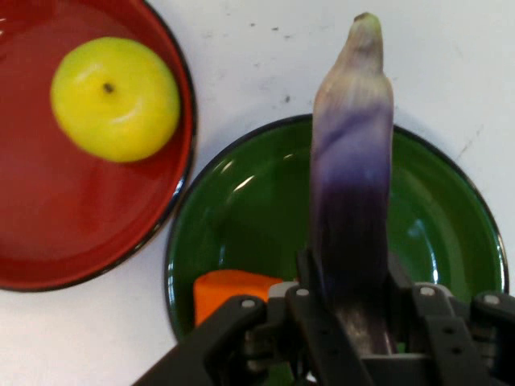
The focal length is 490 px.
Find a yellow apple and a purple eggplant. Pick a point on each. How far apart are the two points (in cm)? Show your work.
Yellow apple: at (114, 98), depth ≈ 31.3 cm
Purple eggplant: at (352, 173), depth ≈ 15.2 cm
Gap across the image ≈ 13.3 cm
Depth gap = 31.3 - 15.2 = 16.1 cm
Straight-line distance = √(gap across the image² + depth gap²) = √(13.3² + 16.1²) = 20.9 cm
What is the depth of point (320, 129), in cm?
16.0
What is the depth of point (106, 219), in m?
0.38
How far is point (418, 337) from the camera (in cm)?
12.0
